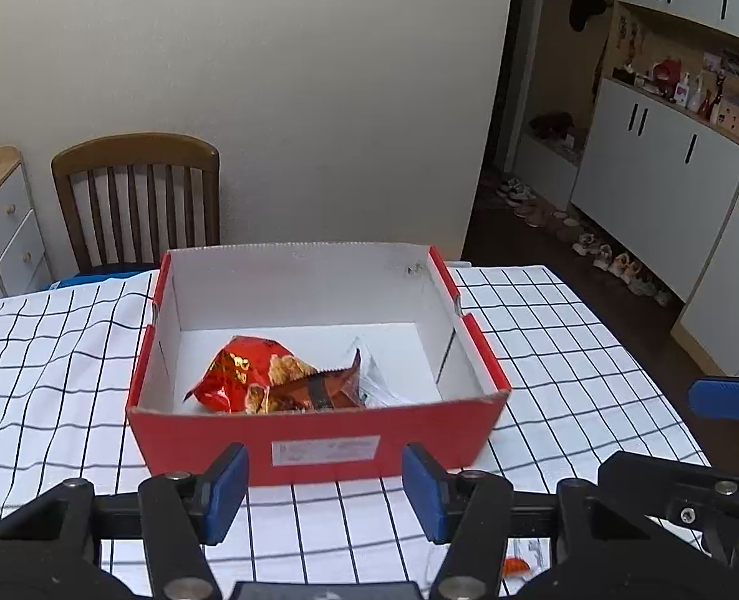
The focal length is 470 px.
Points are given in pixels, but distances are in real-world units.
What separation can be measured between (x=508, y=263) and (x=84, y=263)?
185.5 centimetres

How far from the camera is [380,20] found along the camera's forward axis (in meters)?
1.018

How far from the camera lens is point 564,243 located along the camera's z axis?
8.194ft

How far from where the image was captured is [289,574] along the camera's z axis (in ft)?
0.989

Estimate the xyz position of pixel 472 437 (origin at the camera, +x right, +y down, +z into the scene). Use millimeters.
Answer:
(86, 111, 364)

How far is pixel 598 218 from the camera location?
2.373 metres

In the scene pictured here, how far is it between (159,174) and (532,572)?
113.0 centimetres

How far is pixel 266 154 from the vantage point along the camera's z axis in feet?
3.781

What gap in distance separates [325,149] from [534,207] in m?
1.863

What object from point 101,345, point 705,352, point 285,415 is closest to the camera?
point 285,415

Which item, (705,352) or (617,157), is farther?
(617,157)

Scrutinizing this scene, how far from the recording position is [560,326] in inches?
23.32

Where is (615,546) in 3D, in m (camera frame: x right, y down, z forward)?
(0.043, 0.040, 0.063)

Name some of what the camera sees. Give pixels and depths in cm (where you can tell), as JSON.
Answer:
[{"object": "red cardboard box", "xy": [319, 443], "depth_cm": 32.6}, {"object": "wooden chair", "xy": [138, 200], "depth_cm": 108.4}, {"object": "red snack bag", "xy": [238, 375], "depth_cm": 39.3}, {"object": "clear white packet", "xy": [381, 387]}, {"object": "dark orange packet", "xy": [319, 390], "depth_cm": 36.3}]

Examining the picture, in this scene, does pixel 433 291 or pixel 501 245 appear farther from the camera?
pixel 501 245

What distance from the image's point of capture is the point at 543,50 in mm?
2574

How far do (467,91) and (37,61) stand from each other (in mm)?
1119

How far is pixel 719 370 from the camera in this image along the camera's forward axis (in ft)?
5.388
